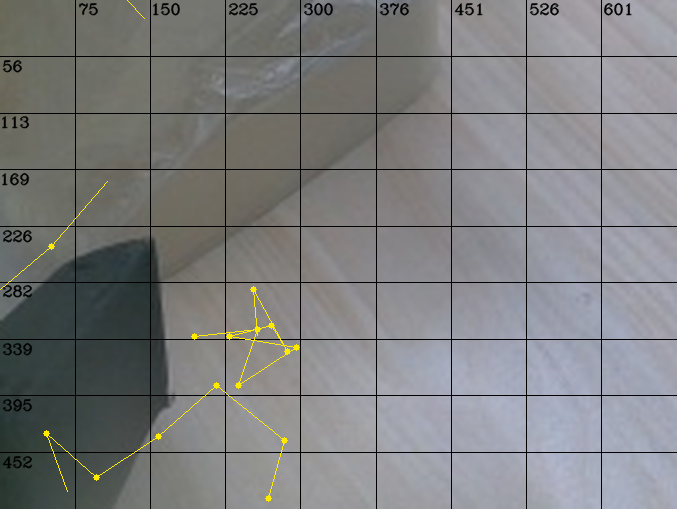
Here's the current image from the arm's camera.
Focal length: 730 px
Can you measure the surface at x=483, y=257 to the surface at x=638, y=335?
Just about 4.7 cm.

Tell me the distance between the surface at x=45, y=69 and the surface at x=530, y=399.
Approximately 13.8 cm.

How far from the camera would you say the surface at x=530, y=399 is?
Looks like 19.1 cm.

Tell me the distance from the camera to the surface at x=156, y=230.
Its depth is about 20.7 cm.

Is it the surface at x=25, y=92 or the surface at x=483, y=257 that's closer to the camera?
That's the surface at x=25, y=92.

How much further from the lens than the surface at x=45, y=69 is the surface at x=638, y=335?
6.4 cm, approximately.

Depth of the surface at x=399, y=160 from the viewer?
23.0 cm or so.

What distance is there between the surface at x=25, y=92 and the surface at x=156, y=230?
Roughly 7.9 cm in a straight line.

